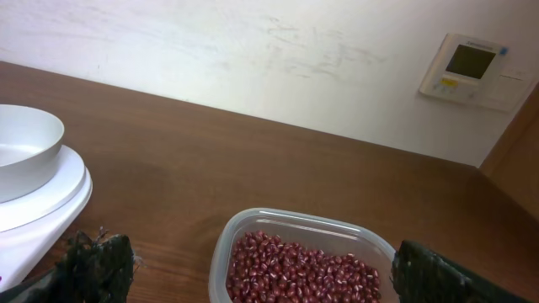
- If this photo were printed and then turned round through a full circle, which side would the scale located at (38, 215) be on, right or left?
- left
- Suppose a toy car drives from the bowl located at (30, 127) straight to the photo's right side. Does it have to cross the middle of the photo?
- yes
